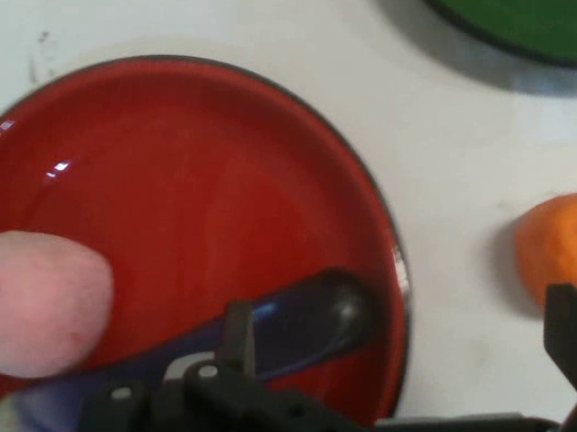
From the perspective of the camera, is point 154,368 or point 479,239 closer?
point 154,368

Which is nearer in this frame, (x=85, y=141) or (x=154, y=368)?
(x=154, y=368)

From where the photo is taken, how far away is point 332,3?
1.159 ft

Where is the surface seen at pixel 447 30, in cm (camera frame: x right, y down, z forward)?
(8.2, -9.6, 34.3)

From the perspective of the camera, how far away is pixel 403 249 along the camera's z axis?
11.73 inches

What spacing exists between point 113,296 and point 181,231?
0.048 m

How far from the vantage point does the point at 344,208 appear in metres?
0.319

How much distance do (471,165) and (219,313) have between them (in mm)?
145

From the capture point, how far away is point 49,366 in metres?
0.304

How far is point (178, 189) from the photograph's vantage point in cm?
34.5

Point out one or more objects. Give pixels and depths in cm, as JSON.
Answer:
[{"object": "orange fruit", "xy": [574, 242], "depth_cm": 27.1}, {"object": "red plate", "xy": [195, 179], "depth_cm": 34.4}, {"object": "purple eggplant", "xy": [293, 327], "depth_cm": 29.2}]

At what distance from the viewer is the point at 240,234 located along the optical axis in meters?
0.338

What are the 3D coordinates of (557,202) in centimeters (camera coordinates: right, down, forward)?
(11.6, -0.6, 29.2)

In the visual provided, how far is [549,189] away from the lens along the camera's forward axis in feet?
1.064

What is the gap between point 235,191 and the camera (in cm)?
34.1

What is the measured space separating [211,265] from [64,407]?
0.094 meters

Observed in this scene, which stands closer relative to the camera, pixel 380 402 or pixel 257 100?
pixel 380 402

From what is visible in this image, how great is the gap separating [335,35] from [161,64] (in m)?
0.094
